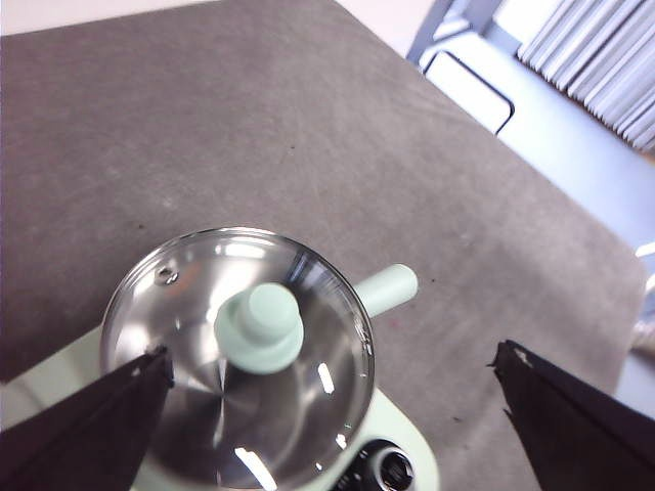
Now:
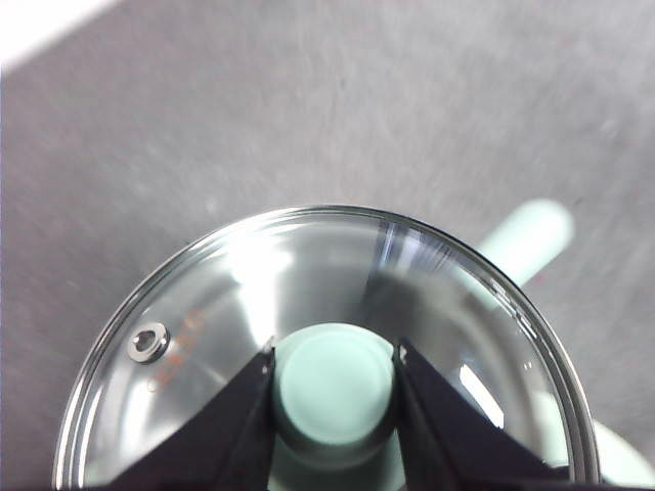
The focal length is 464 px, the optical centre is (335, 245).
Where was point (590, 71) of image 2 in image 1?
[463, 197]
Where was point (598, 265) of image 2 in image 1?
[434, 326]
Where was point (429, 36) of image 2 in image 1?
[363, 135]
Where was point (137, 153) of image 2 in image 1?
[116, 144]
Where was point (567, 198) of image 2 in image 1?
[427, 277]
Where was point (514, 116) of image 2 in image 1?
[406, 210]
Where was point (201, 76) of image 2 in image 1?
[183, 103]
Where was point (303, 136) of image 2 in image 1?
[253, 175]
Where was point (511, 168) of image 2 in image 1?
[395, 245]
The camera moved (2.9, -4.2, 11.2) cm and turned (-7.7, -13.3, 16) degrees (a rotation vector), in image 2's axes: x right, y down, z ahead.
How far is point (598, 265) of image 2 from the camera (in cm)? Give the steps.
Match in image 1: (434, 326)
Lens distortion: small
Corrected for the turn = (434, 326) rotated by (7.7, 13.3, -16) degrees = (563, 219)
Shift in y = 219 - 265 = -46 px
Pixels from centre = 219 - 245 = -26 px
Depth = (focal length * move down - pixels from centre * move ahead) / shift = (464 * (-4.2) - (-26) * 11.2) / (-46) = (-1948.8 - (-291.2)) / (-46) = -1657.6 / (-46) = 36.0 cm
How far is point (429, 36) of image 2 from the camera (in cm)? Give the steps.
Match in image 1: (363, 135)
Lens distortion: small
Corrected for the turn = (363, 135) rotated by (7.7, 13.3, -16) degrees = (433, 42)
Shift in y = 42 - 36 = 6 px, too small to triangulate
Depth by eye ≈ 51.4 cm
